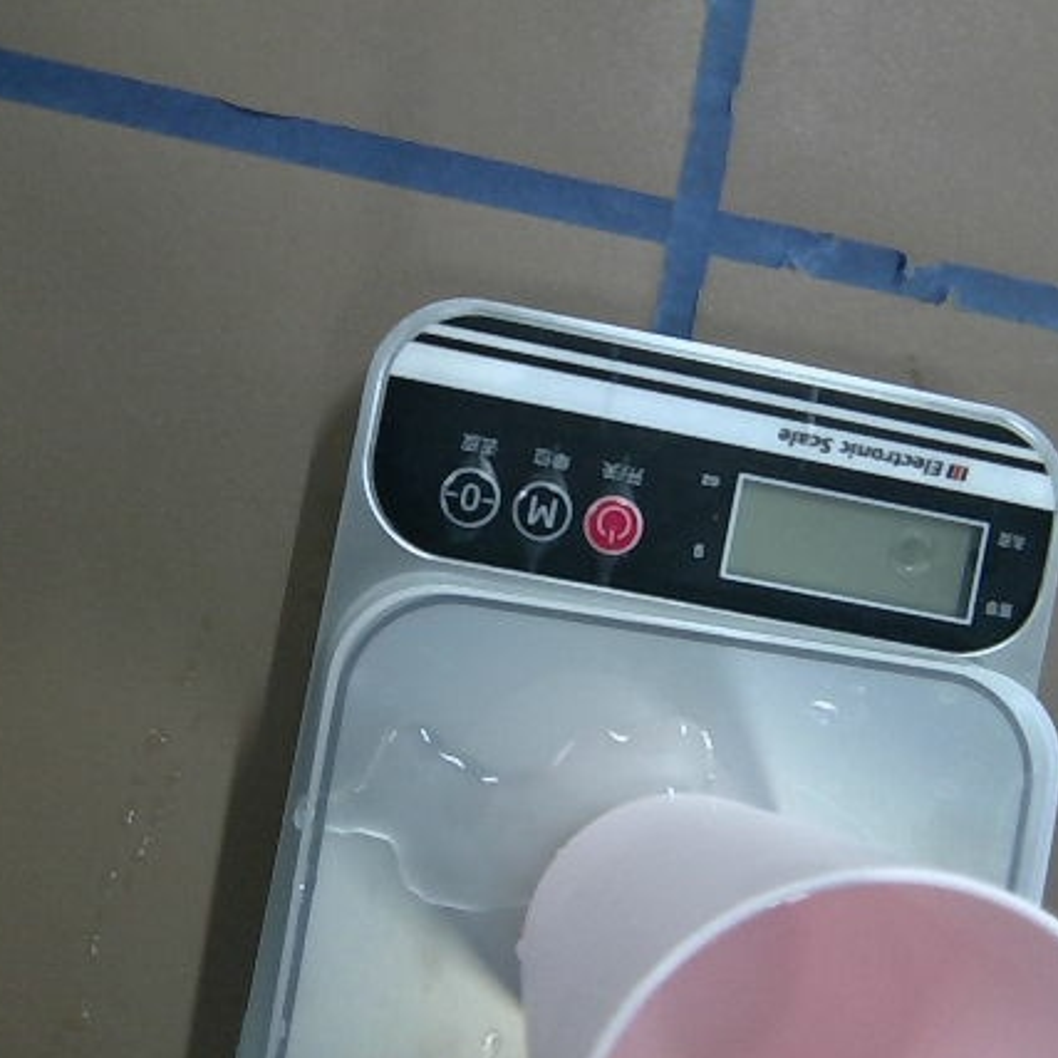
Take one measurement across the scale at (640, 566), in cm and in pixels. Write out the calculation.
Physical size ≈ 14.6 cm
Edges: (308, 702), (1048, 841)
Size in the image = sqrt((1048 - 308)^2 + (841 - 702)^2) = 753 px
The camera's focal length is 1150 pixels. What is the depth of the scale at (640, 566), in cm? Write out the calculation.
Distance = focal length * physical size / size in the image = 1150 * 14.6 / 753 = 22.3 cm
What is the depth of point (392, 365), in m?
0.22
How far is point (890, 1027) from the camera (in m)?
0.20
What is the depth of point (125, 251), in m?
0.24
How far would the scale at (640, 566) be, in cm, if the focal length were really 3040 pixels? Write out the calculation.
Distance = focal length * physical size / size in the image = 3040 * 14.6 / 753 = 58.9 cm
